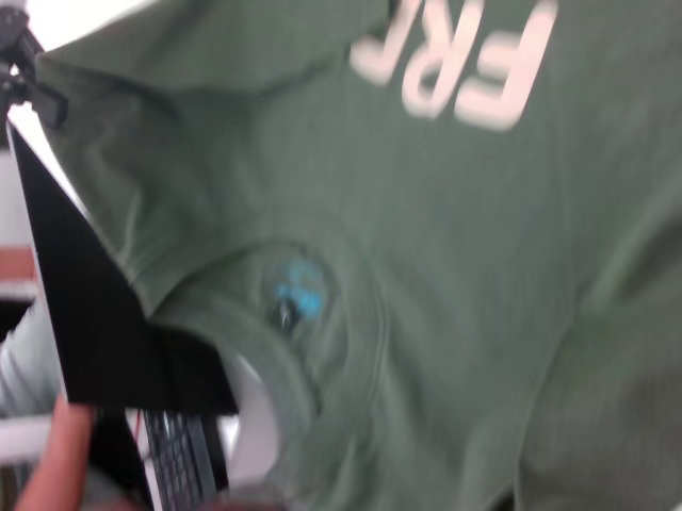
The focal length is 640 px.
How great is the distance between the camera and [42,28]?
685mm
